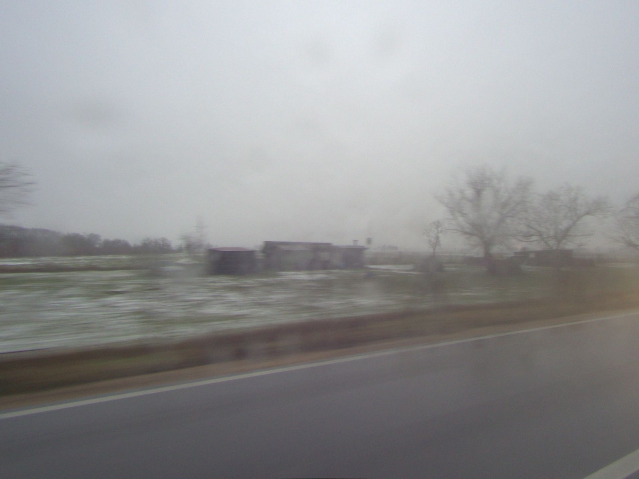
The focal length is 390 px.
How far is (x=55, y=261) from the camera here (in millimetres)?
38918

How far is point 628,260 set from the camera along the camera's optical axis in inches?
749

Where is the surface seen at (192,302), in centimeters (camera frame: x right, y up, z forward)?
(-524, -250, 1637)

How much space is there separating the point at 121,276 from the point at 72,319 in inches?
693

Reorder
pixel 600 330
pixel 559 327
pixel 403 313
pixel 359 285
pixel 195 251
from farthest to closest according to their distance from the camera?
pixel 195 251 → pixel 359 285 → pixel 403 313 → pixel 559 327 → pixel 600 330

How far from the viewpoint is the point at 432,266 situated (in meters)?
12.5

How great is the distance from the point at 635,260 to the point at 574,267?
237 inches

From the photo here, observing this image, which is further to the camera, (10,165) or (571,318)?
(10,165)

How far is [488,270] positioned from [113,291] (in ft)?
102

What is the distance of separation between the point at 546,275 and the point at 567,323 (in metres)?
7.86

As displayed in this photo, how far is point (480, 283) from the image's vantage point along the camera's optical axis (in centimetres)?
2568

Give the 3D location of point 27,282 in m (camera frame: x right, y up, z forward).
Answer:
(-18.14, -2.57, 24.74)

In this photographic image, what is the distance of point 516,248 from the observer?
64879 mm

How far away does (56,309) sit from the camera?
15.0 m

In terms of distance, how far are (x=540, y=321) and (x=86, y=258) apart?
139ft

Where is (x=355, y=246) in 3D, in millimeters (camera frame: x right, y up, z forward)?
(4236, -854, 46080)

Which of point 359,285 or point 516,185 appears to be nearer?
point 359,285

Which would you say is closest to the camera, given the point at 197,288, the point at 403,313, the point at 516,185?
the point at 403,313

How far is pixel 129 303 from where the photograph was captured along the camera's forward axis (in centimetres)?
1674

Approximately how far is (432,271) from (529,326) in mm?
4733

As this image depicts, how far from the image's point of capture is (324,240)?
50.2m

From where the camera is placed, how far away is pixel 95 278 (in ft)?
91.6
